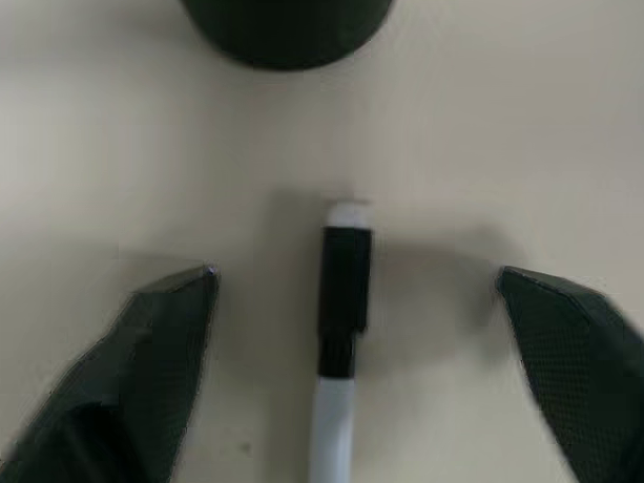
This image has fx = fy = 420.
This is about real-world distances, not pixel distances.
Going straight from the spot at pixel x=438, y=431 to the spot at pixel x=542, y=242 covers 52 millimetres.
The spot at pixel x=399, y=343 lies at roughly 97 millimetres from the camera.
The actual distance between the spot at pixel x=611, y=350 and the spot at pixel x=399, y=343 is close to 44 millimetres.
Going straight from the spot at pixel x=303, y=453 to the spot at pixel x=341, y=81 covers 89 millimetres.
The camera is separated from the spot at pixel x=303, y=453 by 92 millimetres.
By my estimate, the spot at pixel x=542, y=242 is 102 millimetres from the camera.
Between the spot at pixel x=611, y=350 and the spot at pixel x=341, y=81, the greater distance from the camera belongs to the spot at pixel x=341, y=81.
